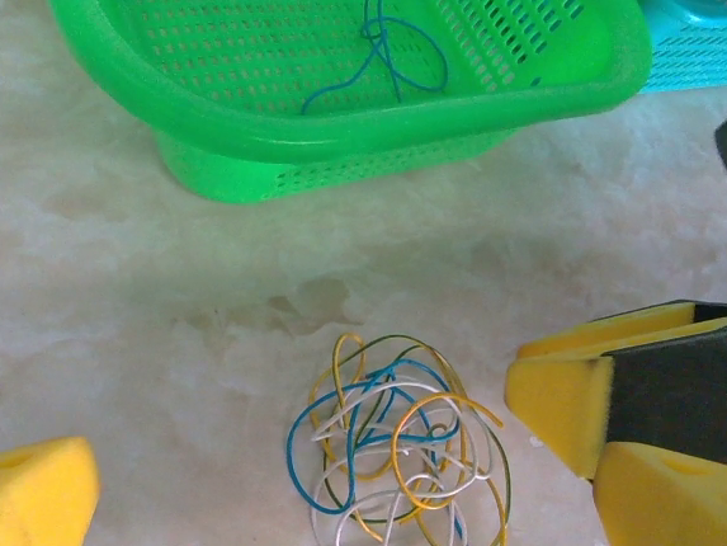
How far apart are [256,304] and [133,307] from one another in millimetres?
52

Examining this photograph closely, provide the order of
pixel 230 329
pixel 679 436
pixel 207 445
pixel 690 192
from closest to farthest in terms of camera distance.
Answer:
pixel 679 436, pixel 207 445, pixel 230 329, pixel 690 192

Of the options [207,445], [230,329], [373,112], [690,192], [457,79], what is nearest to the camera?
[373,112]

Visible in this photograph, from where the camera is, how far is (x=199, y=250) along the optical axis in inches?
8.83

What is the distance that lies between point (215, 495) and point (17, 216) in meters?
0.141

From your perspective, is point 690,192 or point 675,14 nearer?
point 675,14

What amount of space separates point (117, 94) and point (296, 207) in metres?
0.121

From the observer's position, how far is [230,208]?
0.783ft

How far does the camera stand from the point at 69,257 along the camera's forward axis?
20.2 cm

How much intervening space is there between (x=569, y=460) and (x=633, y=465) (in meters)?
0.054

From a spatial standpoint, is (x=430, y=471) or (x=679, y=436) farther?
(x=430, y=471)

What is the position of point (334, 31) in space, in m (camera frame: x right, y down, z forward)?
(-0.018, -0.149, 0.309)

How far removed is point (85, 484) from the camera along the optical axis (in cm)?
8.9

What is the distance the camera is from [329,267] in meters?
0.245

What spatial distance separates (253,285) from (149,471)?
8.8cm

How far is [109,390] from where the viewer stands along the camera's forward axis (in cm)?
18.8

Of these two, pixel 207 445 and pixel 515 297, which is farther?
pixel 515 297

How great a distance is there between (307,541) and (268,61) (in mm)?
242

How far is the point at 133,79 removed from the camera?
13.6 cm

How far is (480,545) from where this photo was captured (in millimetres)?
216

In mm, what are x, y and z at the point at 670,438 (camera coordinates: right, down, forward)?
(75, 40, 123)

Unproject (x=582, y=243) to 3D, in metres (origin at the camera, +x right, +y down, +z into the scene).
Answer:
(0.137, -0.019, 0.318)

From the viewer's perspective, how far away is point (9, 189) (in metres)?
0.204
